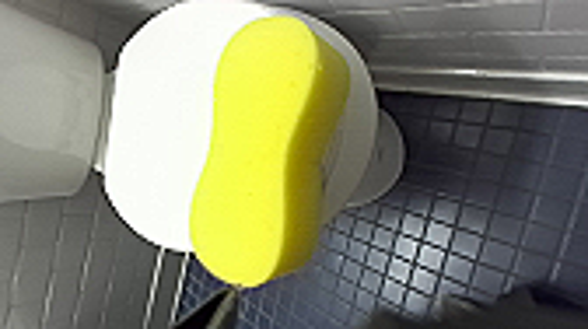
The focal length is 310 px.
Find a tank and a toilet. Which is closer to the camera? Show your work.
Tank: at (50, 71), depth: about 50.7 cm
Toilet: at (120, 124), depth: about 56.7 cm
Compare the depths: 50.7 < 56.7
Closer to the camera: tank
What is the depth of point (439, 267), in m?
0.627
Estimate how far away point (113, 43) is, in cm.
77.9
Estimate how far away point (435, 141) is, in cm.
64.7
